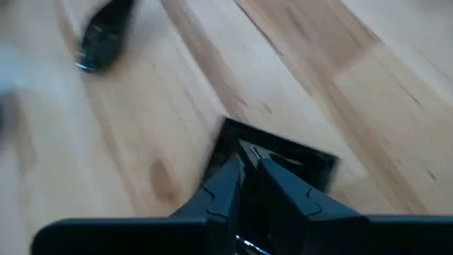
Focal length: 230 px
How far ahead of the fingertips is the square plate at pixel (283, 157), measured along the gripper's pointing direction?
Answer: 0.006m
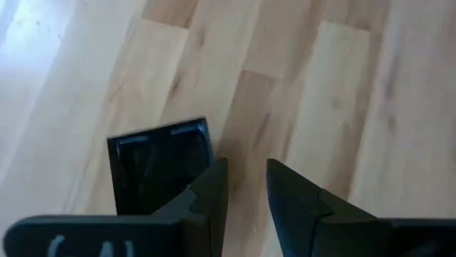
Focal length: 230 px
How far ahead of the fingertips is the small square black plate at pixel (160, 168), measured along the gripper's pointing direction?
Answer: 0.031m
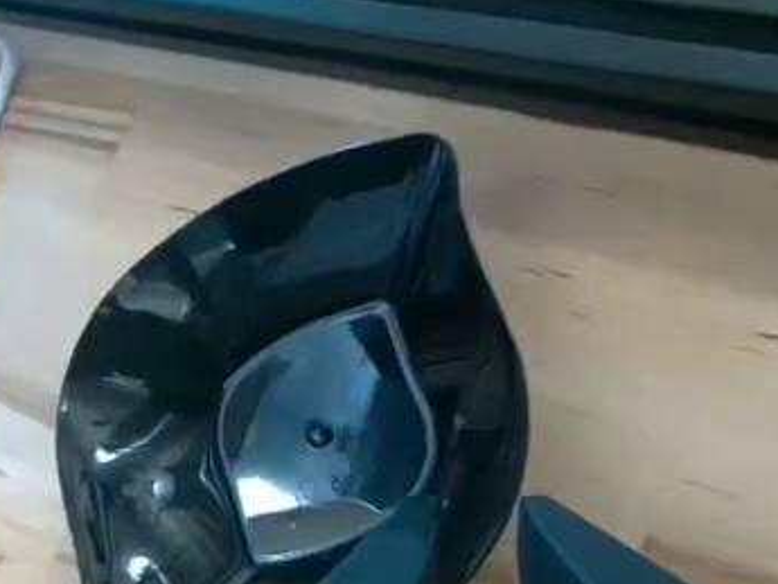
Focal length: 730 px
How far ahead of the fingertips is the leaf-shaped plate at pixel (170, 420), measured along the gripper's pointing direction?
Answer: 0.019m
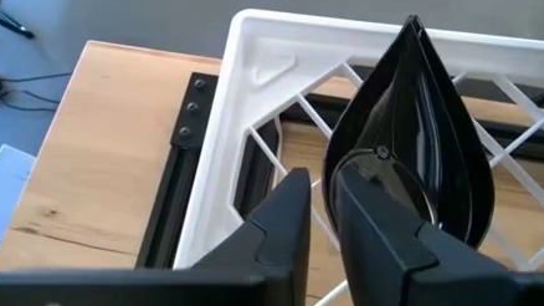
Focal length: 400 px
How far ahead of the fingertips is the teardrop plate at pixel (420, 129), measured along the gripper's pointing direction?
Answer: 0.034m
